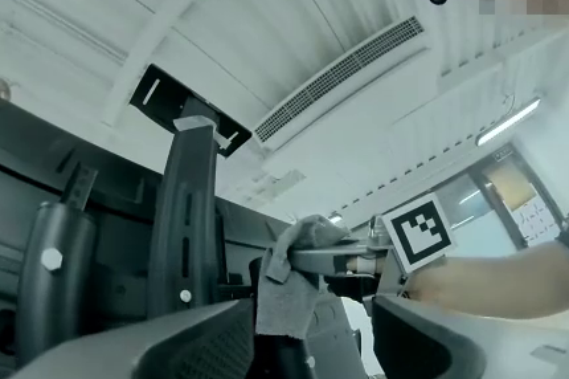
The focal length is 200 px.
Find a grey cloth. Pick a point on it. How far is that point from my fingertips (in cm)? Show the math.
Where the fingertips would meet: at (327, 296), depth ≈ 11.0 cm
Grey cloth: at (286, 301), depth ≈ 21.5 cm
Forward = object depth − fingertip depth = 21.5 − 11.0 = 10.5 cm
Right of the fingertips ≈ -3.9 cm
Down from the fingertips ≈ 5.9 cm
Distance = √(forward² + right² + down²) = √(10.5² + (-3.9)² + 5.9²) = 12.7 cm
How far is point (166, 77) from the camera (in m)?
0.280
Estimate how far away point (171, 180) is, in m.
0.213
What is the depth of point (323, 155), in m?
1.794
